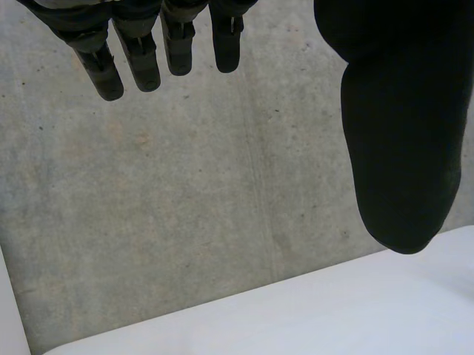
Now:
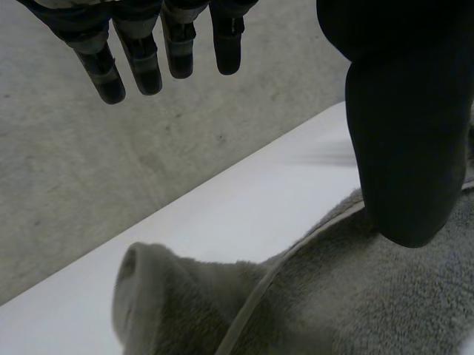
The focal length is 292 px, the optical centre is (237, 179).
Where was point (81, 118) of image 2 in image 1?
[241, 195]
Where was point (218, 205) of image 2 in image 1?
[334, 304]
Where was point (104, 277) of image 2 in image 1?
[229, 335]
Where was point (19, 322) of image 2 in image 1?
[163, 344]
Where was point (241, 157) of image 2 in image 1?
[358, 255]
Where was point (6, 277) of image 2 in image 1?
[156, 300]
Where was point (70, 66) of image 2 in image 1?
[246, 155]
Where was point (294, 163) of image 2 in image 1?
[416, 287]
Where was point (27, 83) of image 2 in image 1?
[214, 163]
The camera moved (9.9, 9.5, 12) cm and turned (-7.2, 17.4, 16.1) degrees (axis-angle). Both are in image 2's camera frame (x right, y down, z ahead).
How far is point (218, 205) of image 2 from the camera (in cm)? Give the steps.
Match in image 1: (334, 304)
Lens distortion: small
Without the rotation = (334, 304) rotated by (7.2, -17.4, -16.1) degrees = (264, 240)
Shift in x = 264 − 218 = 46 px
Pixels from centre = 264 − 237 = 27 px
Depth = (focal length × move right − pixels from centre × move ahead) / shift = (292 × 9.9 − 27 × 12) / 46 = (2890.8 − 324) / 46 = 2566.8 / 46 = 55.8 cm
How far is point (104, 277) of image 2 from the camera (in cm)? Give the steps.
Match in image 1: (229, 335)
Lens distortion: small
Without the rotation = (229, 335) rotated by (7.2, -17.4, -16.1) degrees = (180, 303)
Shift in x = 180 − 104 = 76 px
Pixels from centre = 180 − 237 = -57 px
Depth = (focal length × move right − pixels from centre × move ahead) / shift = (292 × 9.9 − (-57) × 12) / 76 = (2890.8 − (-684)) / 76 = 3574.8 / 76 = 47.0 cm
